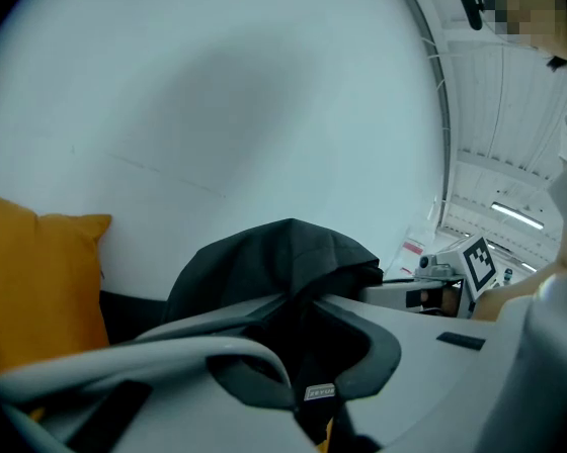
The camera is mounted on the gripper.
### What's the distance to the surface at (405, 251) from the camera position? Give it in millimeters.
1147 millimeters

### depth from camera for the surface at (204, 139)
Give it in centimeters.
24.1 centimeters

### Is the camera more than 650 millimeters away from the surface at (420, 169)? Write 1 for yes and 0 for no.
1

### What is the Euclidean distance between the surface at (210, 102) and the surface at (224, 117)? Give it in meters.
0.039 meters

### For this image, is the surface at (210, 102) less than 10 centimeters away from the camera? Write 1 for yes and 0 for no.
0

